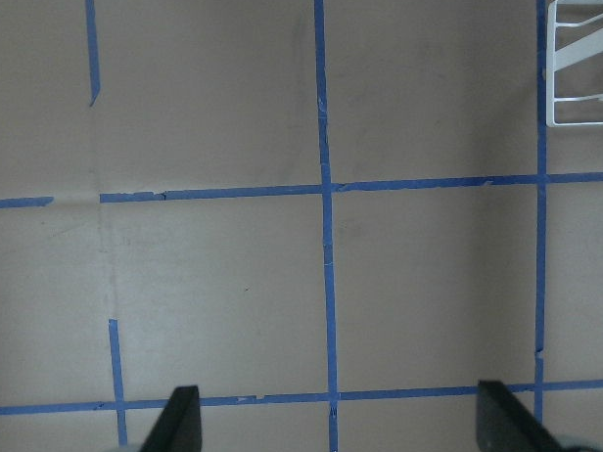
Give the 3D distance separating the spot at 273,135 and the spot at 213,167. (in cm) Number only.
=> 7.4
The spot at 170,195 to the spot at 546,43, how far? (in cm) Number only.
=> 43.8
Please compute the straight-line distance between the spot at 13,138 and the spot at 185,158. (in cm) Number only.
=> 18.9
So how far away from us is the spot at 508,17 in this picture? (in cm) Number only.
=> 48.5
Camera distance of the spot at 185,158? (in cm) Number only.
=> 49.8
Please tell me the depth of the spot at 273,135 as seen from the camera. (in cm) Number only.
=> 49.6
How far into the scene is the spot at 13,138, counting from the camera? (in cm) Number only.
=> 49.5
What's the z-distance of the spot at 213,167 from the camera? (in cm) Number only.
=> 49.9
